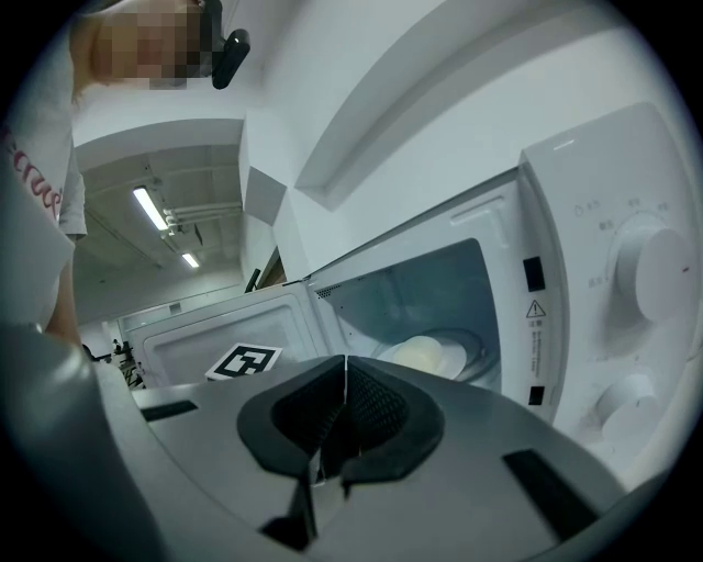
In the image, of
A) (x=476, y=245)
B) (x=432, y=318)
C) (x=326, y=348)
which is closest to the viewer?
(x=476, y=245)

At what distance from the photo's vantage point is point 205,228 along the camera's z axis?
3252 mm

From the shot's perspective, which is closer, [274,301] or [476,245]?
[476,245]

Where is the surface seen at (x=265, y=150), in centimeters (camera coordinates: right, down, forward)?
(-42.3, -63.0, 66.0)

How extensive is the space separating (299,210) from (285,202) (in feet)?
0.438

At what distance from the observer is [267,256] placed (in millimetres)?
1587

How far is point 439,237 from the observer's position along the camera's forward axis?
0.400 ft

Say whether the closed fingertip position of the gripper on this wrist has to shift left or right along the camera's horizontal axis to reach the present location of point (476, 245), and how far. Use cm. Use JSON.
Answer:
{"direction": "right", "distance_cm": 10.4}

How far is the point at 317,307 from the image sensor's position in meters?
0.325

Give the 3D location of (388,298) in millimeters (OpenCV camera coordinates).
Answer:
(110, 62, 468)

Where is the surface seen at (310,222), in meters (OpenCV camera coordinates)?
(-0.180, -0.247, 0.721)

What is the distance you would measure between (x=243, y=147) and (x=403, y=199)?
1.001 meters

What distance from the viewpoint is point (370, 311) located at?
0.426 m

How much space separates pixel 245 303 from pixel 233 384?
0.780 feet

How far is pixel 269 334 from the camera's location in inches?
11.08

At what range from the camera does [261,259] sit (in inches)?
73.05

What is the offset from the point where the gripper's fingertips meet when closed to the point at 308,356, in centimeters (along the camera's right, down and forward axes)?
(-7.5, 10.3, 19.6)

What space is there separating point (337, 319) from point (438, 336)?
21.9 cm

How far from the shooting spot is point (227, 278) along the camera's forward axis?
16.902 ft

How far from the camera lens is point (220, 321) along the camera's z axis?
233mm

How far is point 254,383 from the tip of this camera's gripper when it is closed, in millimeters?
57

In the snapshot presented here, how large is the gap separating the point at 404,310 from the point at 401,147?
1.689 feet

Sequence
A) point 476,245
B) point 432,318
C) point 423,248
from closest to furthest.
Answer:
point 476,245
point 423,248
point 432,318

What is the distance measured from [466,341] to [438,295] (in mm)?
154

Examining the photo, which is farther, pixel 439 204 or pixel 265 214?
pixel 265 214

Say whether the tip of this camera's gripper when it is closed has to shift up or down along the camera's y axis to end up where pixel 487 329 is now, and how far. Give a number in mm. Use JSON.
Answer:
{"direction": "down", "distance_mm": 48}

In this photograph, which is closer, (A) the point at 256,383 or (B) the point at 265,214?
(A) the point at 256,383
